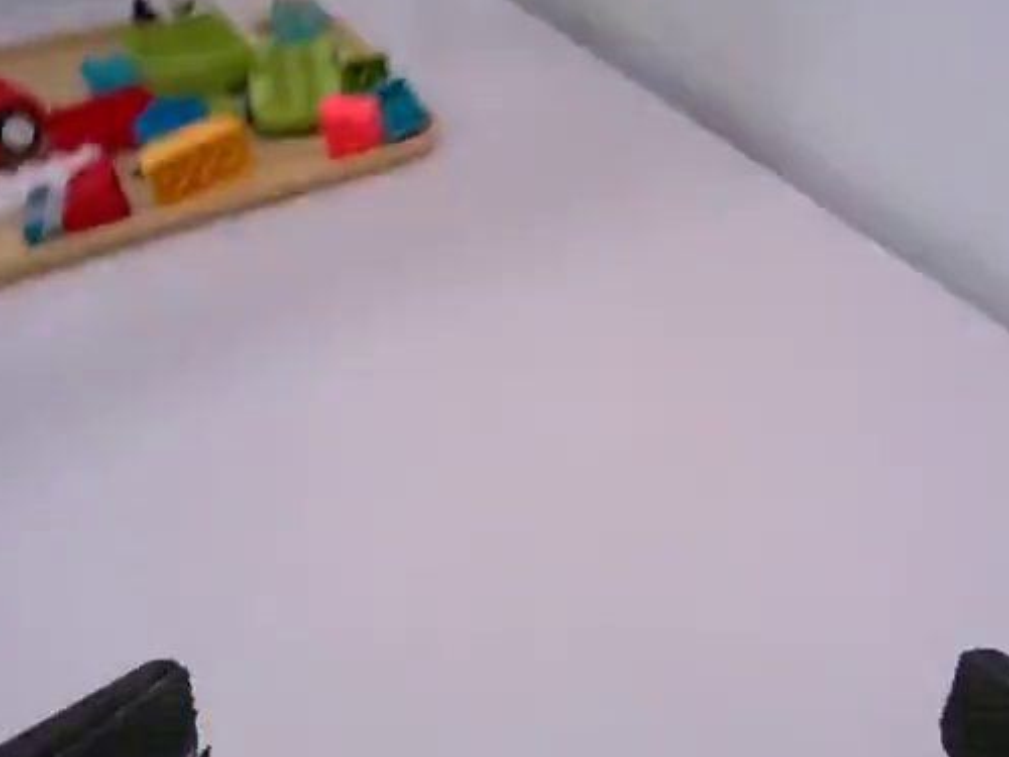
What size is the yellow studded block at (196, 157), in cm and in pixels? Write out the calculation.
Actual size ~ 6.0 cm
Edges: (148, 176), (247, 137)
Size in pixels = sqrt((247 - 148)**2 + (176 - 137)**2) = 106 px
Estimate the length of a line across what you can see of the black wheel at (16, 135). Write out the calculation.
Actual size ~ 2.9 cm
Edges: (16, 107), (16, 158)
Size in pixels = 158 - 107 = 51 px
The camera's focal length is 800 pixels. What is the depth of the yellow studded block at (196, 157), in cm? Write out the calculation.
Depth = focal length * actual size / size in pixels = 800 * 6.0 / 106 = 45.3 cm
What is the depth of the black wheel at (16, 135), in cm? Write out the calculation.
Depth = focal length * actual size / size in pixels = 800 * 2.9 / 51 = 45.5 cm
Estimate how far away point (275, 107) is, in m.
0.489
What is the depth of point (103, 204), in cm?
41.8
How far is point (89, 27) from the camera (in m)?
0.613
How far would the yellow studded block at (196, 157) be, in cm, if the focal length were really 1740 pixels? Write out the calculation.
Depth = focal length * actual size / size in pixels = 1740 * 6.0 / 106 = 98.5 cm
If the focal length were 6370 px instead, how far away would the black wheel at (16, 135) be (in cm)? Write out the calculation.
Depth = focal length * actual size / size in pixels = 6370 * 2.9 / 51 = 362.2 cm
